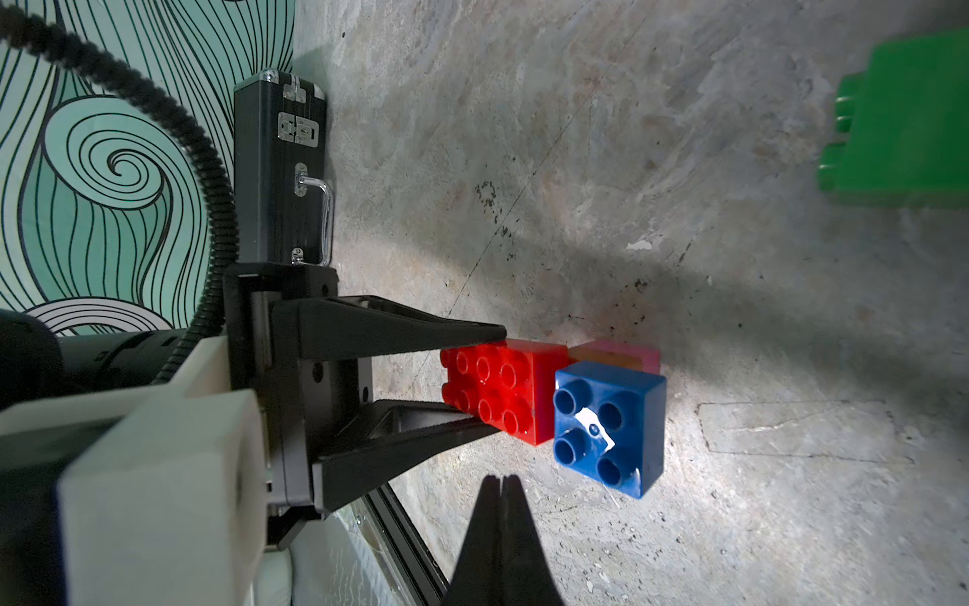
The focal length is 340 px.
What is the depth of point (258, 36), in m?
0.519
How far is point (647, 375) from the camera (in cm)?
10.9
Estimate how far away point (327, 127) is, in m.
0.414
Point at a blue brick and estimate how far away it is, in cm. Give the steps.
Pixel: (610, 400)
Endpoints: (555, 427), (664, 431)
Size in the image = √((664 − 555)² + (431 − 427)²) = 109 px
Real size ≈ 3.3 cm
Depth = focal length × real size / size in the image = 340 × 3.3 / 109 = 10.3 cm
